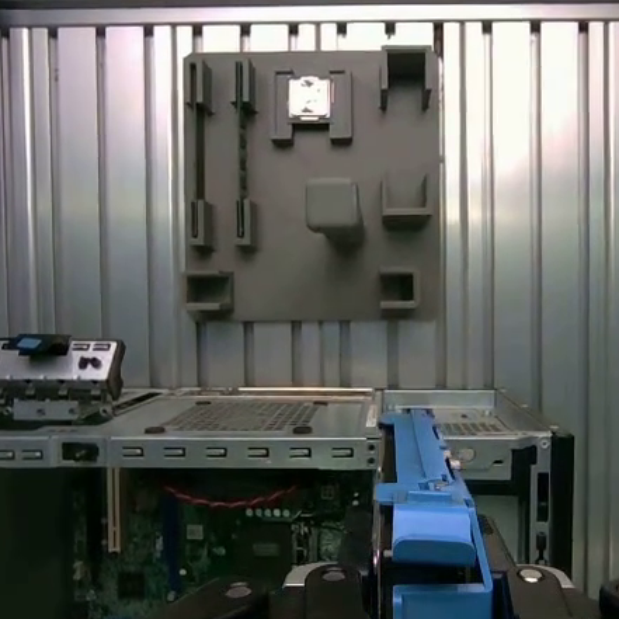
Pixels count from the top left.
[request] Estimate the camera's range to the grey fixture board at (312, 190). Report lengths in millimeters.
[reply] 313
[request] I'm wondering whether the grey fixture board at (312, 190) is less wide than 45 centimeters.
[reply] Yes.
